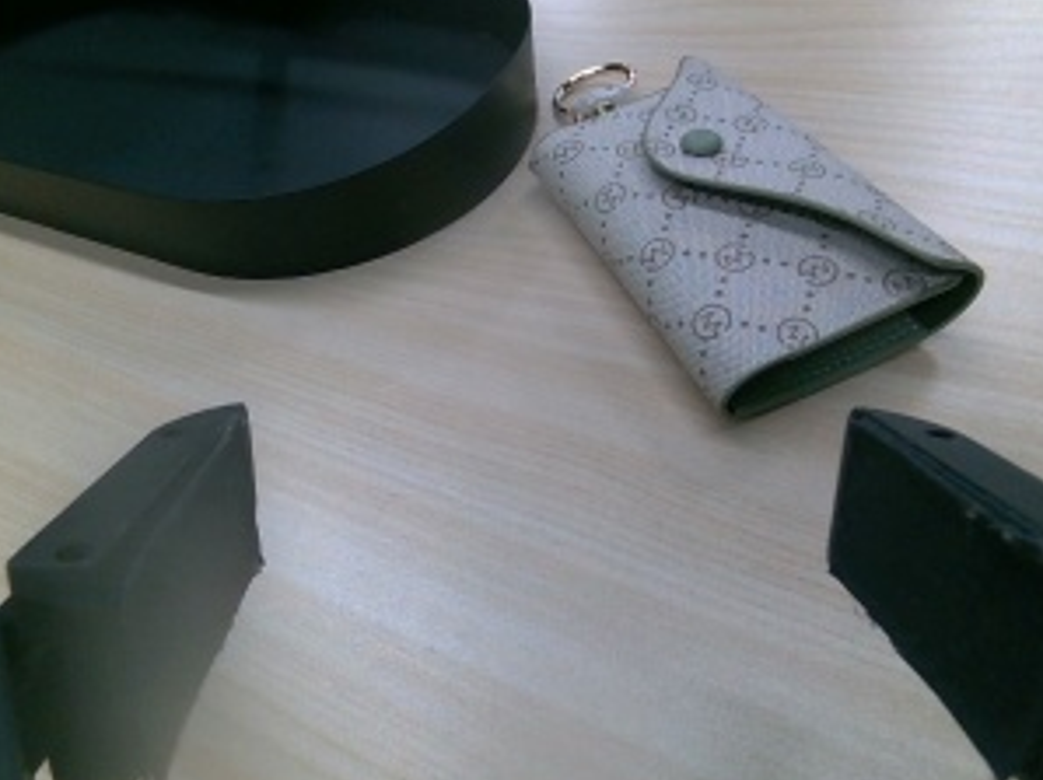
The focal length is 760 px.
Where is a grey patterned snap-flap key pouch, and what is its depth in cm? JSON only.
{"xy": [789, 278], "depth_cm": 16.9}
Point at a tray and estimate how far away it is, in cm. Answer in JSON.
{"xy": [250, 127], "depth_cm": 27.8}
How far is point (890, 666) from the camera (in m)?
0.135
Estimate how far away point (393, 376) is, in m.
0.196
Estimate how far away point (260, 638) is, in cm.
15.7
